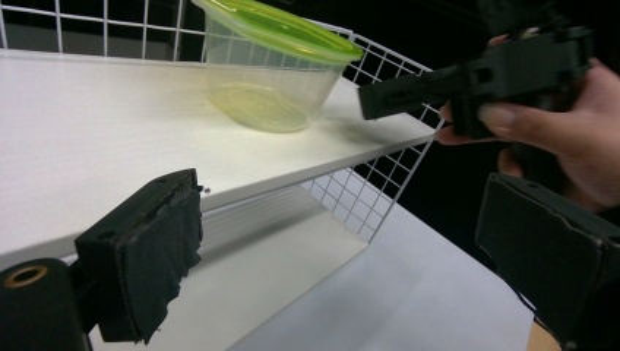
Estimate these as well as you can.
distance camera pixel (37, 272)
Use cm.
Roughly 5.9 centimeters.
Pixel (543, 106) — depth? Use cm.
Pixel (543, 106) sits about 19.8 centimeters away.
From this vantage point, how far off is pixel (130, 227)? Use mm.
Approximately 64 millimeters.
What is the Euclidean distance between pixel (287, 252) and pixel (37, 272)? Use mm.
I get 333 millimeters.
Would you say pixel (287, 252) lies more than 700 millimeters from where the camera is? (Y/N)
N
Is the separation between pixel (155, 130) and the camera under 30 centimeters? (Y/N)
Y
